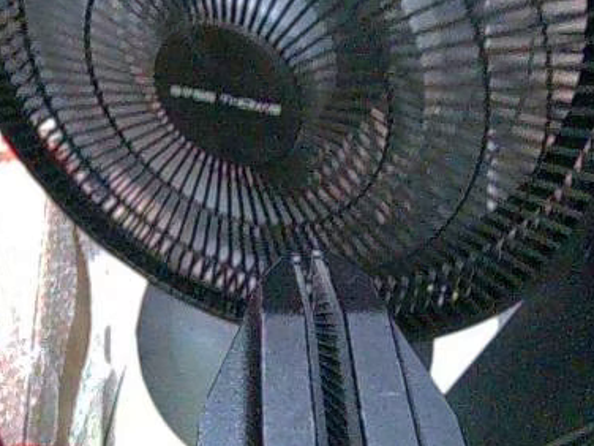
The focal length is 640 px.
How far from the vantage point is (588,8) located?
218 mm

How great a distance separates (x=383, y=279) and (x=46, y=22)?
0.228 meters

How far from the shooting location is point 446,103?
274mm

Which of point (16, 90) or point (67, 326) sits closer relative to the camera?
point (16, 90)

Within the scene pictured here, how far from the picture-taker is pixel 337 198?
1.112 ft

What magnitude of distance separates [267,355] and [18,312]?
507mm

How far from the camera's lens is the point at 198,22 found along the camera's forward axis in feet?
0.951

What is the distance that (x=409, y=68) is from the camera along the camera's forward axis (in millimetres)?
271

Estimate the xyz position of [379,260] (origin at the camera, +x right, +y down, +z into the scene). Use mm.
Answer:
(44, 20, 351)

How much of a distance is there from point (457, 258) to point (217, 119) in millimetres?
138

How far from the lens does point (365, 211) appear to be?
33.5cm

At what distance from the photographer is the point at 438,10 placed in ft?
0.810

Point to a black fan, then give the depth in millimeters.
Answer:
[277, 57], 286 millimeters

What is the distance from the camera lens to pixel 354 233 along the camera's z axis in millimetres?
349

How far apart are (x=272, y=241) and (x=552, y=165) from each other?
16.3 cm

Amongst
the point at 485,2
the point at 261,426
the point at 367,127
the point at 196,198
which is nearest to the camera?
the point at 261,426

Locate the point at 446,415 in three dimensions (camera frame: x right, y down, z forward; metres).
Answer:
(0.017, 0.022, 0.078)

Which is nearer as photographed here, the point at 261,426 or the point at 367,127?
the point at 261,426
